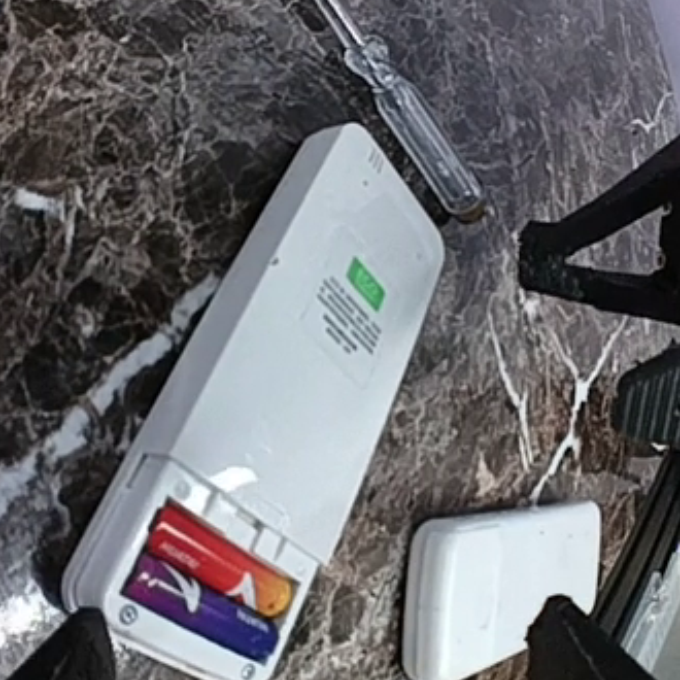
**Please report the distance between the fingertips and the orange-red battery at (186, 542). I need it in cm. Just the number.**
4.6

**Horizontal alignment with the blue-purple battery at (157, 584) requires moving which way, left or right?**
left

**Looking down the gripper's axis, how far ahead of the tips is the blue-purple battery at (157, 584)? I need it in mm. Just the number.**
26

